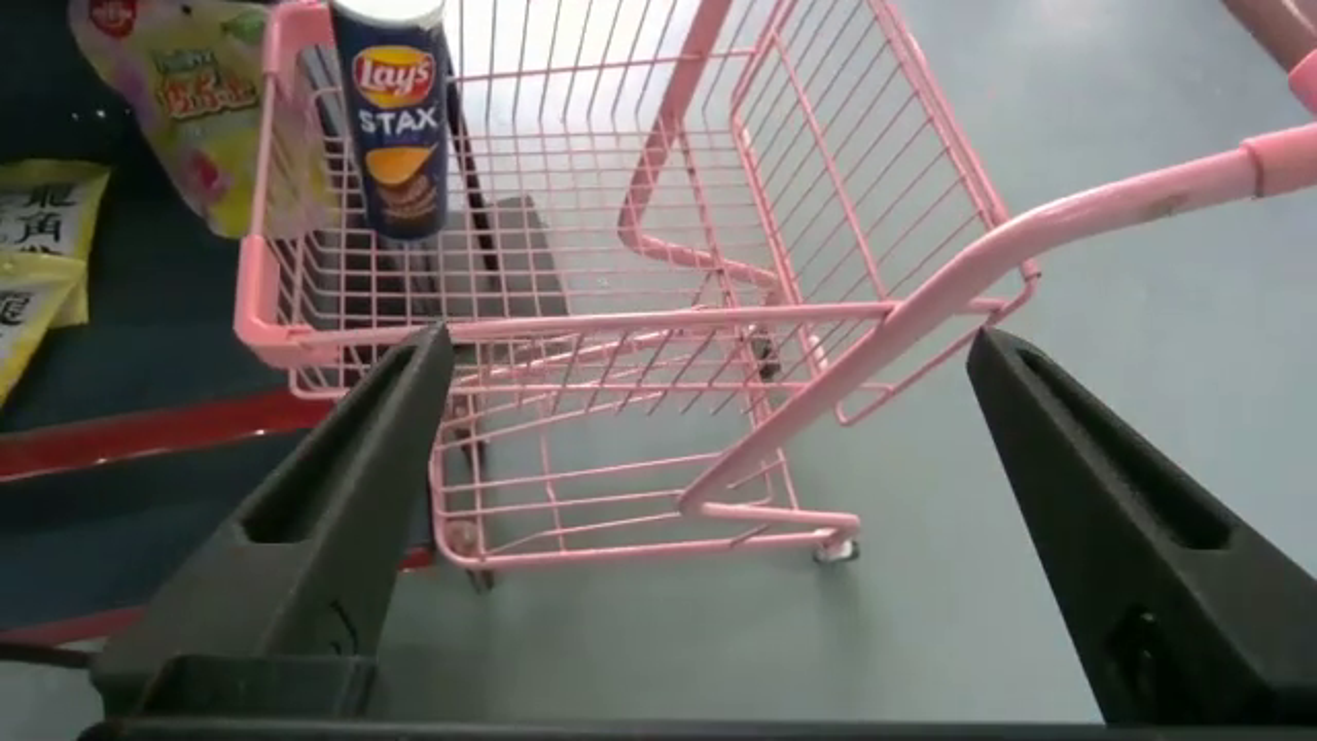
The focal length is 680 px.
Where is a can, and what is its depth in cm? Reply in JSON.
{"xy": [392, 42], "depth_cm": 40.3}
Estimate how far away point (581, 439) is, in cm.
116.0
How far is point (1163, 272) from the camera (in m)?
1.455
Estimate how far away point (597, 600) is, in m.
1.035
